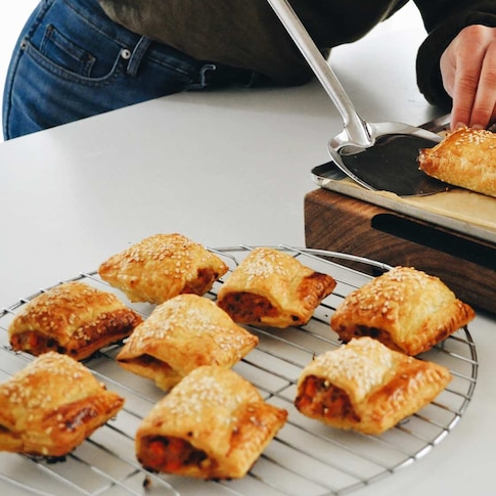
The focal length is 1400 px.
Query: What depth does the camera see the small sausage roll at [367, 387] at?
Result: 0.834 metres.
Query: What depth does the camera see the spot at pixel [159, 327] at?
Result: 0.875 metres.
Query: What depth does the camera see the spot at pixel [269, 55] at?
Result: 1.413 metres.
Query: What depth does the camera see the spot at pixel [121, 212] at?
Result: 1.146 metres.
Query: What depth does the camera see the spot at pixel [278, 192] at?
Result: 1.189 metres.
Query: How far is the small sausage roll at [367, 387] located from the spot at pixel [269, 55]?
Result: 0.651 metres.
